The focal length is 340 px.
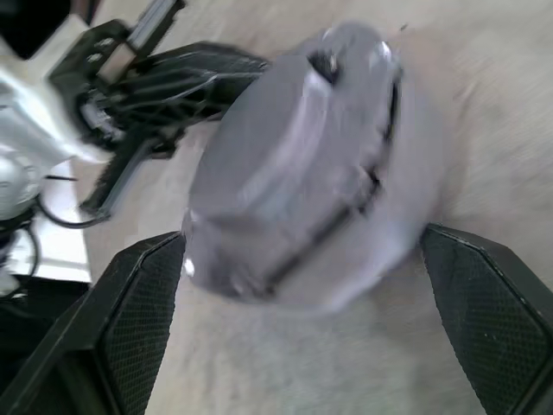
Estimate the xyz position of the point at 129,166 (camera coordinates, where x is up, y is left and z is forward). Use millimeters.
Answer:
(19, 63, 150)

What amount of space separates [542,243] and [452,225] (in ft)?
0.068

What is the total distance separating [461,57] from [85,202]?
0.152 meters

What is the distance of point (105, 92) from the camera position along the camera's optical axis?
0.139 meters

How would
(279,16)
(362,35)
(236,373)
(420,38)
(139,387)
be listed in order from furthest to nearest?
(279,16) > (236,373) > (420,38) > (362,35) > (139,387)

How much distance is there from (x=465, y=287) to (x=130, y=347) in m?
0.071

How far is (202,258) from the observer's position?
9.9cm

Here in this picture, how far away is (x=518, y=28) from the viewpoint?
0.097 metres

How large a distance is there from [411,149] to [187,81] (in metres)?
0.083

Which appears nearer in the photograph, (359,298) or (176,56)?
(359,298)

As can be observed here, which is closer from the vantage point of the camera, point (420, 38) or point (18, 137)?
point (420, 38)

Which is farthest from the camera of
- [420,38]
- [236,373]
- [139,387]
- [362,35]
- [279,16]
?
[279,16]

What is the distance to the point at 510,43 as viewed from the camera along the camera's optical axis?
9.7cm

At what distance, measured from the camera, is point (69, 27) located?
0.149 meters

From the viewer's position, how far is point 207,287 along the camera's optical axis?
98 millimetres

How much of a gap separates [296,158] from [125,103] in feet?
0.312

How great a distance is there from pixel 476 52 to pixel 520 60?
0.042 feet

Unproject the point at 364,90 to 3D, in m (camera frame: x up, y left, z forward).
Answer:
(0.030, -0.023, 0.085)

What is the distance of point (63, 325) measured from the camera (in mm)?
59

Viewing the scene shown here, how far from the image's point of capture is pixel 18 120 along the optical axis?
0.572 feet

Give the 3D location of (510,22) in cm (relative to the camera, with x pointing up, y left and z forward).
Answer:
(5.5, -7.1, 9.9)

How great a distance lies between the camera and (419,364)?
9.0cm

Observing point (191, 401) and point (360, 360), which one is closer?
point (360, 360)
